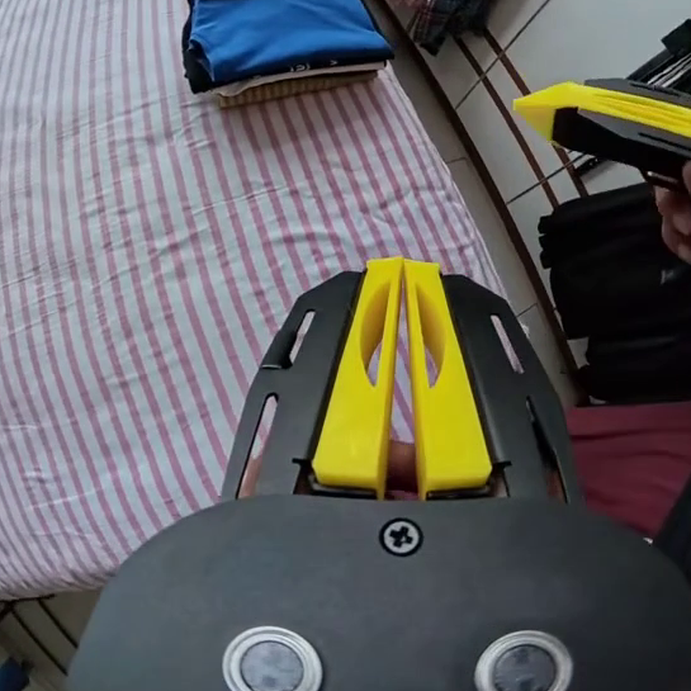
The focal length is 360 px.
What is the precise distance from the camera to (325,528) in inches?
2.23

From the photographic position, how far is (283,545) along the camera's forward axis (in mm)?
55

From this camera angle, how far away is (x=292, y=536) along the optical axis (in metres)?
0.06

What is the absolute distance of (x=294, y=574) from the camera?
0.169ft
